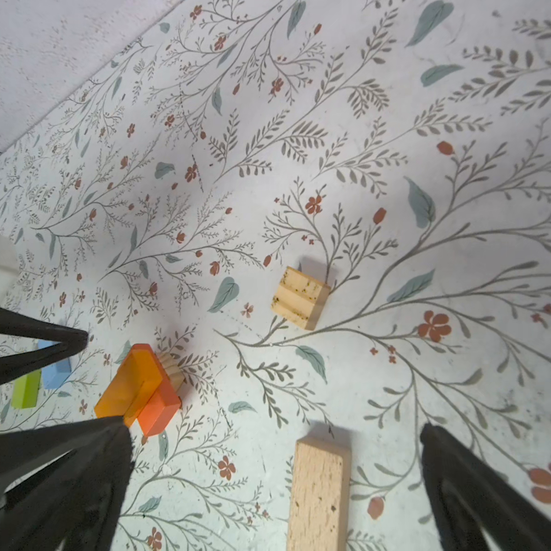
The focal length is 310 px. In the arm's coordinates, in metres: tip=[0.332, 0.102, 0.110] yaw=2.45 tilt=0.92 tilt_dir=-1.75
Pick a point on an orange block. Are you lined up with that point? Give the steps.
Orange block: pixel (137, 379)
Where the gripper would land, going straight down: (369, 410)
Error right in the picture ≈ -0.151 m
Error up in the picture ≈ 0.014 m
Picture right, in the arm's axes = (cos(yaw), sin(yaw)) = (cos(2.45), sin(2.45)) = (-0.770, 0.638)
Picture up, in the arm's axes = (-sin(yaw), cos(yaw)) = (-0.638, -0.770)
Move = error right × picture right + error up × picture up = -0.151 × (-0.770, 0.638) + 0.014 × (-0.638, -0.770) = (0.107, -0.107) m
New position = tip + move = (0.332, 0.102) + (0.107, -0.107) = (0.439, -0.005) m
Distance to move = √(0.107² + (-0.107)²) = 0.151 m
Lined up (within 0.02 m)? 0.151 ≥ 0.02, so no
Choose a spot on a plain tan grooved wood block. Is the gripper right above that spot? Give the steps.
Plain tan grooved wood block: pixel (321, 469)
Where the gripper would land, going straight down: (369, 410)
Error right in the picture ≈ -0.025 m
Error up in the picture ≈ -0.028 m
Picture right, in the arm's axes = (cos(yaw), sin(yaw)) = (cos(2.45), sin(2.45)) = (-0.770, 0.638)
Picture up, in the arm's axes = (-sin(yaw), cos(yaw)) = (-0.638, -0.770)
Move = error right × picture right + error up × picture up = -0.025 × (-0.770, 0.638) + (-0.028) × (-0.638, -0.770) = (0.037, 0.006) m
New position = tip + move = (0.332, 0.102) + (0.037, 0.006) = (0.369, 0.108) m
Distance to move = √(0.037² + 0.006²) = 0.037 m
Lined up (within 0.02 m)? 0.037 ≥ 0.02, so no
